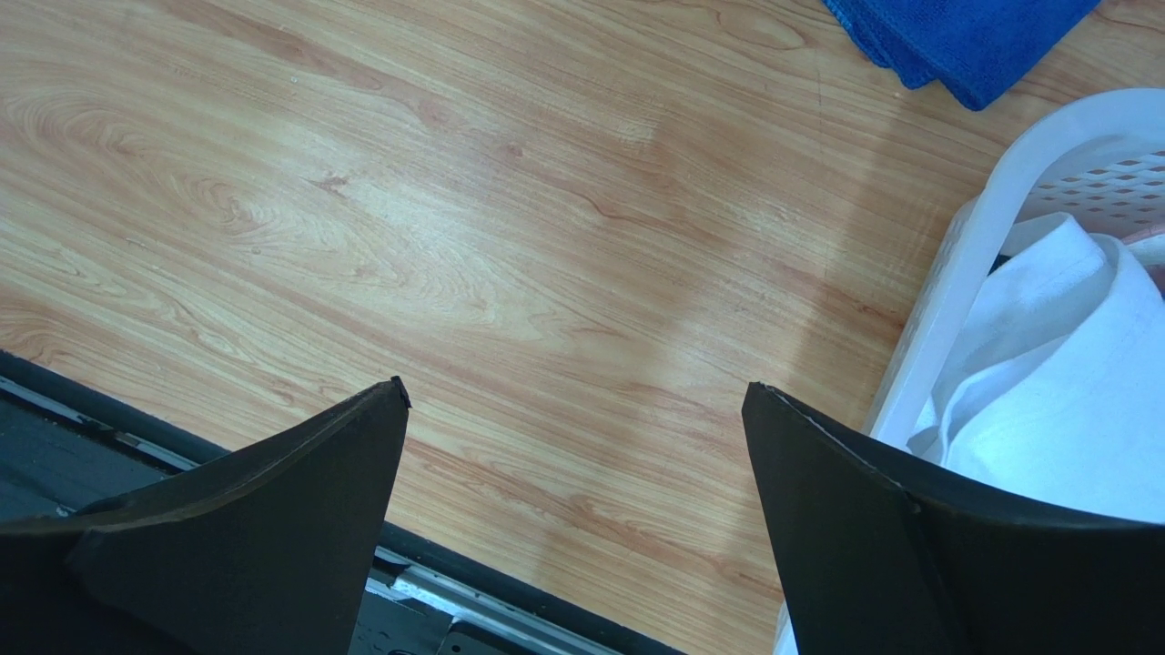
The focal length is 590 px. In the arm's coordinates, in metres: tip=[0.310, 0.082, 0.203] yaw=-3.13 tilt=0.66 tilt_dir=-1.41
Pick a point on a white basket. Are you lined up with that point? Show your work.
White basket: at (1086, 176)
Where the gripper would land if it went straight down: (616, 278)
Error right in the picture ≈ 0.192 m
Error up in the picture ≈ 0.054 m
Picture right, in the arm's axes = (cos(yaw), sin(yaw)) = (cos(-3.13), sin(-3.13)) = (-1.000, -0.012)
Picture up, in the arm's axes = (-sin(yaw), cos(yaw)) = (0.012, -1.000)
Move = error right × picture right + error up × picture up = 0.192 × (-1.000, -0.012) + 0.054 × (0.012, -1.000) = (-0.191, -0.056) m
Target = tip + move = (0.310, 0.082) + (-0.191, -0.056) = (0.119, 0.026) m
Distance to move = √((-0.191)² + (-0.056)²) = 0.199 m
Lined up (within 0.02 m)? 0.199 ≥ 0.02, so no
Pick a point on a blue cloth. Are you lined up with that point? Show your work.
Blue cloth: at (968, 44)
Where the gripper would land if it went straight down: (616, 278)
Error right in the picture ≈ 0.155 m
Error up in the picture ≈ 0.110 m
Picture right, in the arm's axes = (cos(yaw), sin(yaw)) = (cos(-3.13), sin(-3.13)) = (-1.000, -0.012)
Picture up, in the arm's axes = (-sin(yaw), cos(yaw)) = (0.012, -1.000)
Move = error right × picture right + error up × picture up = 0.155 × (-1.000, -0.012) + 0.110 × (0.012, -1.000) = (-0.154, -0.112) m
Target = tip + move = (0.310, 0.082) + (-0.154, -0.112) = (0.156, -0.030) m
Distance to move = √((-0.154)² + (-0.112)²) = 0.190 m
Lined up (within 0.02 m)? 0.190 ≥ 0.02, so no
